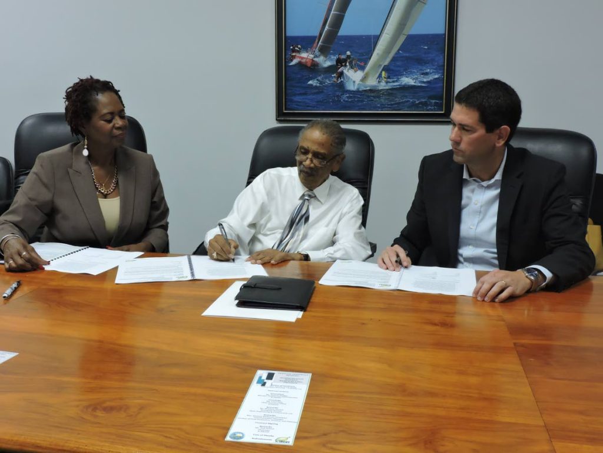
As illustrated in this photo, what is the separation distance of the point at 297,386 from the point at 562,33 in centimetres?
254

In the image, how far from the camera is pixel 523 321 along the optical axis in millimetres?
1335

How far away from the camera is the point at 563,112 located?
2869 mm

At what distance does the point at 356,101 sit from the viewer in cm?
303

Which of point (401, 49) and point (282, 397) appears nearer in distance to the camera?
point (282, 397)

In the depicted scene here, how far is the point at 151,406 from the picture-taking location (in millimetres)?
953

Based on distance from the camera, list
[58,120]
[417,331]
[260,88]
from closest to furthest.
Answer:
[417,331] < [58,120] < [260,88]

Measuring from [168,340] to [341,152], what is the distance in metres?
1.32

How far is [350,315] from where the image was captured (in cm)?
137

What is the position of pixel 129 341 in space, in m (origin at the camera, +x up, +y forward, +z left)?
(-0.25, 1.21, 0.37)

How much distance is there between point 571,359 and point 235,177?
2.41 metres

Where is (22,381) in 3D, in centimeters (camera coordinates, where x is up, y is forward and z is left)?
(-29, 104, 52)

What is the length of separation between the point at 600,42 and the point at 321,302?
2233 millimetres

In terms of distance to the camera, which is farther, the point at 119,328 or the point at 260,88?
the point at 260,88

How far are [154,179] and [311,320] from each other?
4.40 feet

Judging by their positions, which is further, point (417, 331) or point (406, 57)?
point (406, 57)

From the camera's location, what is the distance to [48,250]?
6.46 ft

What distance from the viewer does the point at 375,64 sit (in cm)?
298

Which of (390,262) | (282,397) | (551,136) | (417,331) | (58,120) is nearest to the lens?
(282,397)

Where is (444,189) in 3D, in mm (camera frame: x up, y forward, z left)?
(133, 2008, -516)

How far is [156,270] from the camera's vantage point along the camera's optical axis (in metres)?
1.74

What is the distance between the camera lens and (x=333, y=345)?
1.20 meters

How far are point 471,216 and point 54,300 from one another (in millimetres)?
1391
